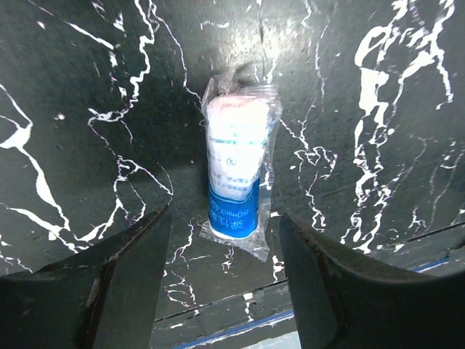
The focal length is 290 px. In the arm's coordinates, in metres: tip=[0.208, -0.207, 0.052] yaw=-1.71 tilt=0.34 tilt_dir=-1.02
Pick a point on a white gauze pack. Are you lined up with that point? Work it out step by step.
White gauze pack: pixel (243, 114)
Spot straight below the gripper: (221, 205)
Offset right in the picture ≈ 0.011 m
Offset up in the picture ≈ 0.050 m
Picture right, in the arm's axes = (cos(yaw), sin(yaw)) = (cos(-1.71), sin(-1.71)) = (-0.139, -0.990)
Picture up, in the arm's axes = (-sin(yaw), cos(yaw)) = (0.990, -0.139)
Move = offset right × picture right + offset up × picture up = 0.011 × (-0.139, -0.990) + 0.050 × (0.990, -0.139) = (0.048, -0.018) m
Goal = tip + move = (0.208, -0.207) + (0.048, -0.018) = (0.256, -0.225) m
Length of the move = √(0.048² + (-0.018)²) = 0.051 m
Lined up (within 0.02 m)? 0.051 ≥ 0.02, so no
